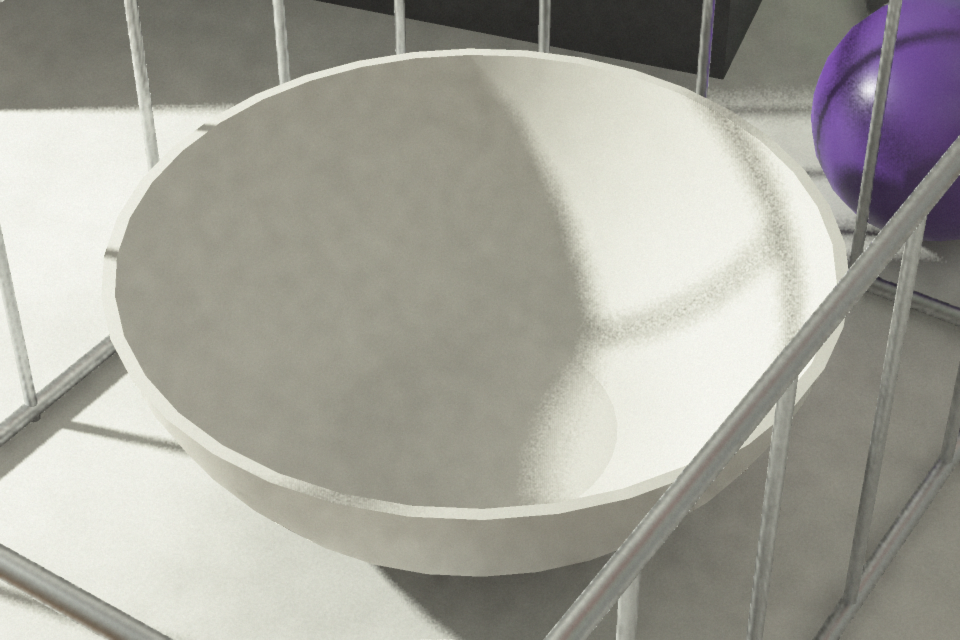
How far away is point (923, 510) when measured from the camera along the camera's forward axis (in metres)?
0.459

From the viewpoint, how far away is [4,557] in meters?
0.294

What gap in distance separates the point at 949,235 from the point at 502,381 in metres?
0.129

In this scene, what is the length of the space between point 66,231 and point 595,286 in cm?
15.3

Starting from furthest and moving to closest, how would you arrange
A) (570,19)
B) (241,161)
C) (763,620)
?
(570,19), (241,161), (763,620)

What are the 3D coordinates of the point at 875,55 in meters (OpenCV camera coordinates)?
(0.103, -0.069, 0.508)

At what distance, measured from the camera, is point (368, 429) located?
48.1cm

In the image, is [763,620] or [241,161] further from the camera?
[241,161]

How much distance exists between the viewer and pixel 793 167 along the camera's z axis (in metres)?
0.470

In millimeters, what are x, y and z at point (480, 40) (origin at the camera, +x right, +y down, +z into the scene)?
(0, -90, 624)

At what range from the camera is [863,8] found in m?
0.637

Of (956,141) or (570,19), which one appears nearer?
(956,141)

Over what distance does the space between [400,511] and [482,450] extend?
9.3 centimetres

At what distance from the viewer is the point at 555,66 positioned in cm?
50.7

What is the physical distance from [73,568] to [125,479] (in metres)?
0.030

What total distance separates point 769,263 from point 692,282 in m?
0.027

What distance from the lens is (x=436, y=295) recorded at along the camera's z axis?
515 mm

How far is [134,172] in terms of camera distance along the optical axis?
0.570 m

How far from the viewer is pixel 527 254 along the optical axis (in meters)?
0.517

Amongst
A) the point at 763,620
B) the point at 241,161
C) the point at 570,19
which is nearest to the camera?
the point at 763,620

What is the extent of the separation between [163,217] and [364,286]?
0.063 m

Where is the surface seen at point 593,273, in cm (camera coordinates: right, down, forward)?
(3.0, -1.2, 51.1)

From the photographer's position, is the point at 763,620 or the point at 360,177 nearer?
the point at 763,620
